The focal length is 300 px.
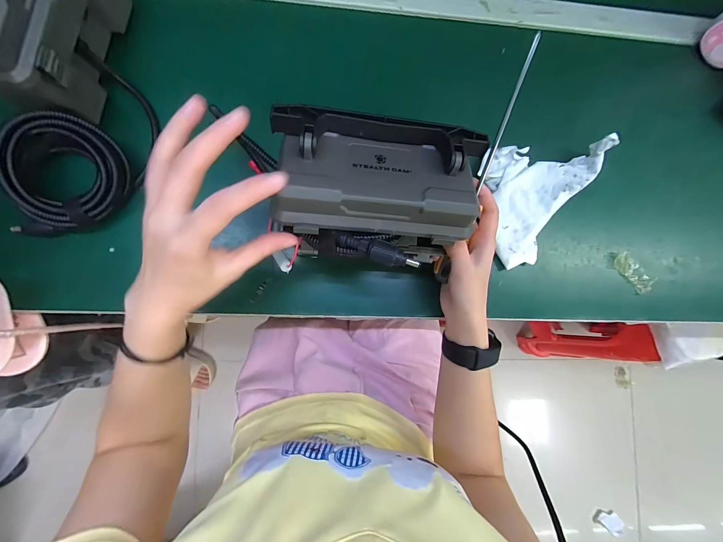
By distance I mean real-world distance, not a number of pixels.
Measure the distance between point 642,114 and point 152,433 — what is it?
2.357ft

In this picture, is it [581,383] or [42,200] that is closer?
[42,200]

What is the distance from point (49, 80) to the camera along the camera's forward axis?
28.7 centimetres

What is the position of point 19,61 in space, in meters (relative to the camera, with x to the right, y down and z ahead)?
(-0.295, -0.180, 0.262)

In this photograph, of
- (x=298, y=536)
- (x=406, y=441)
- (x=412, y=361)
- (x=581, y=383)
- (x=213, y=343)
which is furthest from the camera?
(x=581, y=383)

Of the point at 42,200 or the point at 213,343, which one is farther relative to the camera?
the point at 213,343

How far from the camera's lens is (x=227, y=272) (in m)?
0.235

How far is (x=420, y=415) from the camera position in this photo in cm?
46.1

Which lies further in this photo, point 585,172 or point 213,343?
point 213,343

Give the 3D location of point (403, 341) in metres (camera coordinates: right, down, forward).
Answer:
(0.069, 0.115, 0.496)

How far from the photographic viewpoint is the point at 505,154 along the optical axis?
15.05 inches

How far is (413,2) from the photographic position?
1.325 feet

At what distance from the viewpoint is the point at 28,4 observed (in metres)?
0.262

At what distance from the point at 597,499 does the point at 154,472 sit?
4.596 feet

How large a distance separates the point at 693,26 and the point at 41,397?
3.973ft

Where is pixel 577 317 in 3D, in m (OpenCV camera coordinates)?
(0.287, 0.061, 0.405)

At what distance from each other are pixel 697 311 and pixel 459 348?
37.9 cm

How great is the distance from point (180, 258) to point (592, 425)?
1.506m

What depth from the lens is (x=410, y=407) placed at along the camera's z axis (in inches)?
17.70

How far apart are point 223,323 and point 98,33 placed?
2.879 ft

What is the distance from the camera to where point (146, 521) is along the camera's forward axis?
25.2 cm

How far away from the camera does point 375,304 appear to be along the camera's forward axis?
38.6 centimetres

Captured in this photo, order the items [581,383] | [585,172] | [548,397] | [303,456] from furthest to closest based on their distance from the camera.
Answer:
[548,397] → [581,383] → [585,172] → [303,456]
